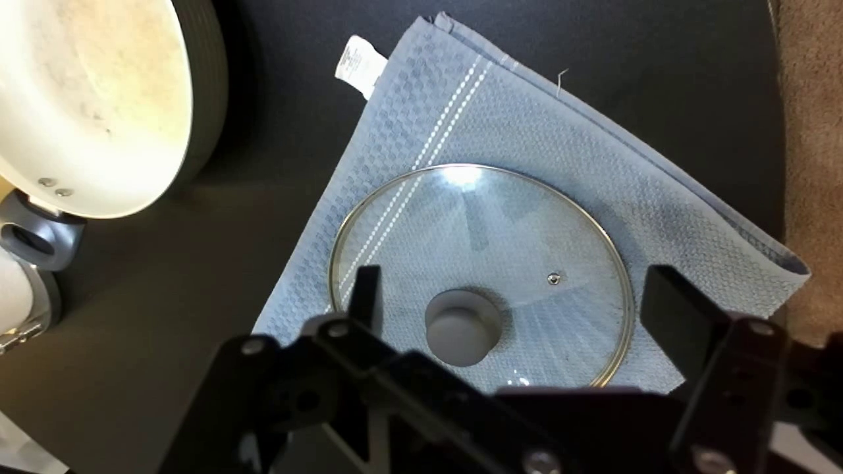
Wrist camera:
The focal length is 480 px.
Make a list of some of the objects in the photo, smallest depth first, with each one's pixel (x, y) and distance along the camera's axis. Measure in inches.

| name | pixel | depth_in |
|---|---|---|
| blue cloth towel | [444, 93] | 14.1 |
| glass pot lid | [496, 276] | 16.1 |
| white frying pan | [104, 103] | 17.5 |

